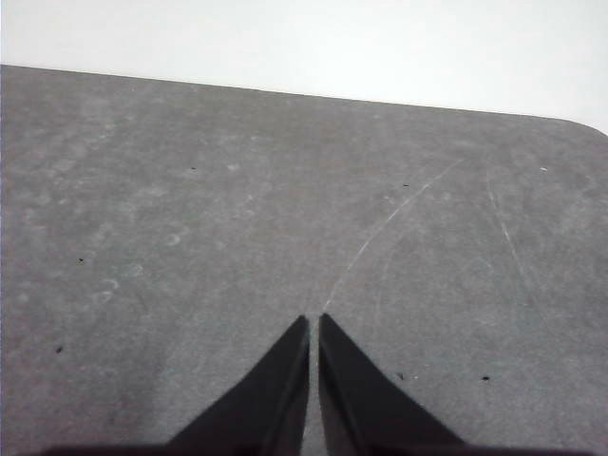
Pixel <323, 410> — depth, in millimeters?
Somewhere near 112 mm.
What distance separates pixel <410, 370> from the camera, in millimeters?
The depth is 261 mm.
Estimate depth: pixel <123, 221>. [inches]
Roughly 14 in from the viewpoint.
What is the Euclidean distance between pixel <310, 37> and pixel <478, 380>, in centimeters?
About 54 cm, straight-line.
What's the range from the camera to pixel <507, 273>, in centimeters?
Around 35 cm.
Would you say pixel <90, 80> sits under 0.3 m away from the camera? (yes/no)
No
